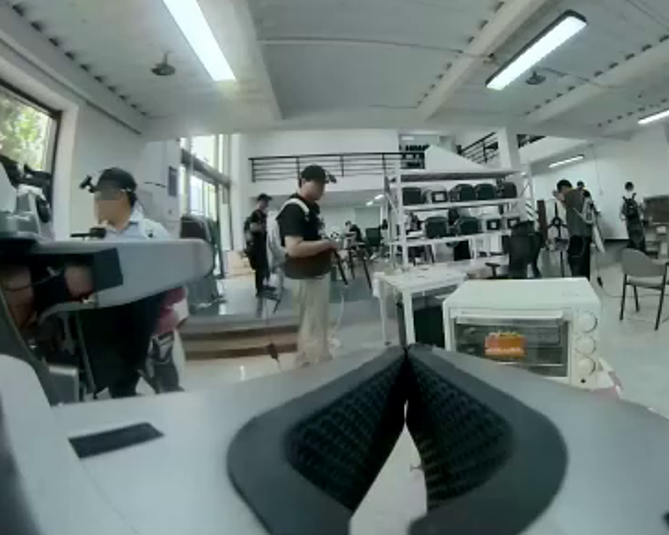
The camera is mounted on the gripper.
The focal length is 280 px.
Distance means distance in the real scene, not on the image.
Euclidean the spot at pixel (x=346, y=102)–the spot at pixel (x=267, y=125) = 1.0 meters
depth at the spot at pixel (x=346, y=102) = 3.1 meters
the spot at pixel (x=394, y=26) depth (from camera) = 1.7 meters
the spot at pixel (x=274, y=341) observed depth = 3.2 meters
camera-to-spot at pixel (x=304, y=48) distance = 2.0 meters
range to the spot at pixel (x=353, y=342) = 3.1 meters
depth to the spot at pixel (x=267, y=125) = 3.2 meters
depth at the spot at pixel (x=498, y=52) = 1.8 meters
